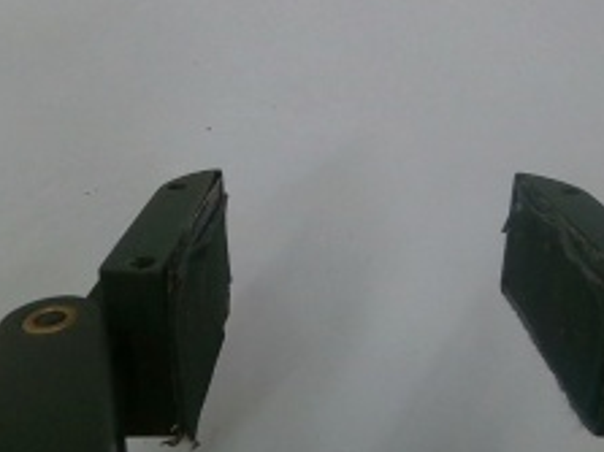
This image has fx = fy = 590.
The image puts the spot at (375,25) at a depth of 17.4 cm.
The spot at (193,50) has a depth from the camera of 16.2 cm.
The camera is separated from the spot at (432,353) by 14.8 cm.
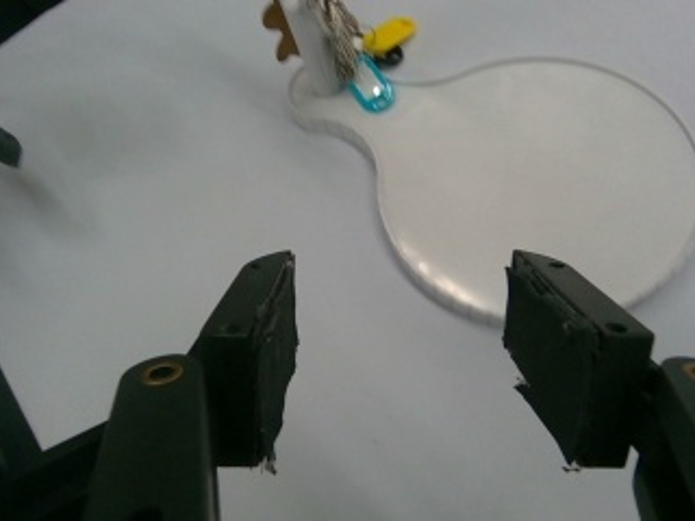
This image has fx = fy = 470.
The image puts the spot at (607,55) at a depth of 28.8 cm.
The spot at (672,409) has a depth from the camera of 6.1 cm.
The camera is separated from the spot at (326,417) by 24.0 cm.
